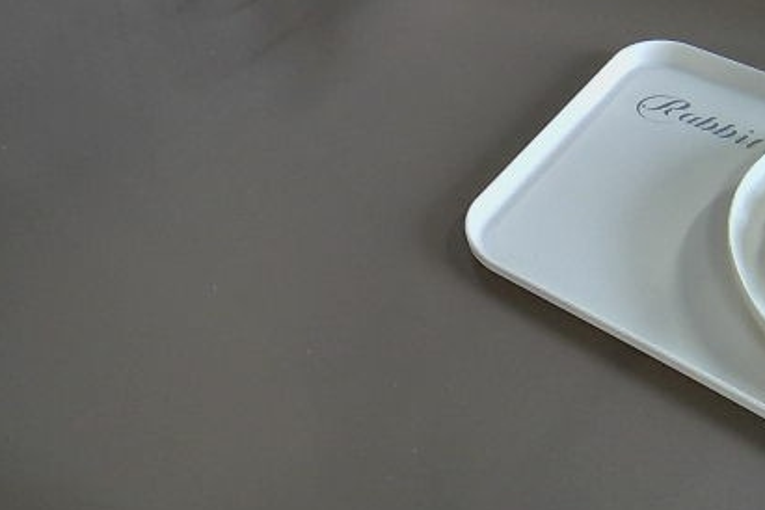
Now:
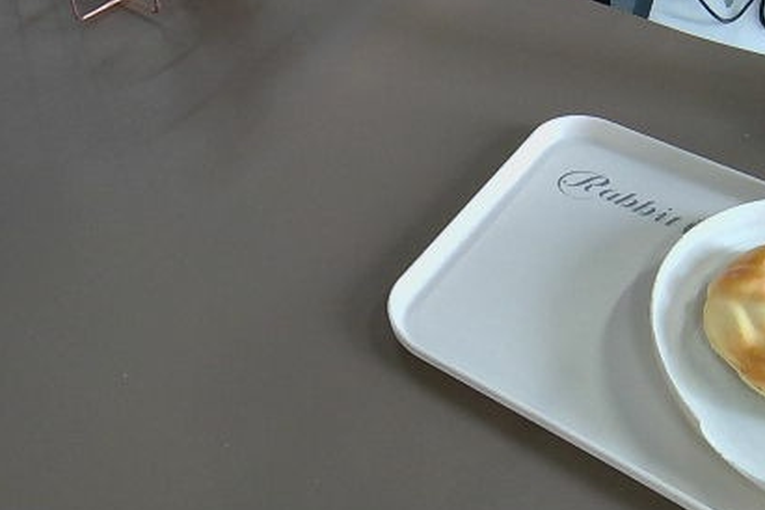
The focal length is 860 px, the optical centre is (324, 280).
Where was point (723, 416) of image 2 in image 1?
out of view
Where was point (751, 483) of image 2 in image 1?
out of view
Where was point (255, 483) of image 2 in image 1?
[338, 385]
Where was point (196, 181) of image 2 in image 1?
[279, 109]
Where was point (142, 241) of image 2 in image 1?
[229, 165]
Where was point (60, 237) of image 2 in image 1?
[152, 162]
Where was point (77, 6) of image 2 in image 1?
out of view
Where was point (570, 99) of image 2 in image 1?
[651, 25]
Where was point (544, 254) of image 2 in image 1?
[621, 175]
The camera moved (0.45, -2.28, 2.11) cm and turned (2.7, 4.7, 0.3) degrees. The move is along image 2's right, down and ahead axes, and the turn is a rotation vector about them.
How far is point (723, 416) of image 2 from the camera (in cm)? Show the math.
In image 1: out of view, so can't triangulate
Depth by eye ≈ 41.4 cm
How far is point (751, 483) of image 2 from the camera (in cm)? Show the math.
In image 1: out of view, so can't triangulate
Depth by eye ≈ 39.4 cm
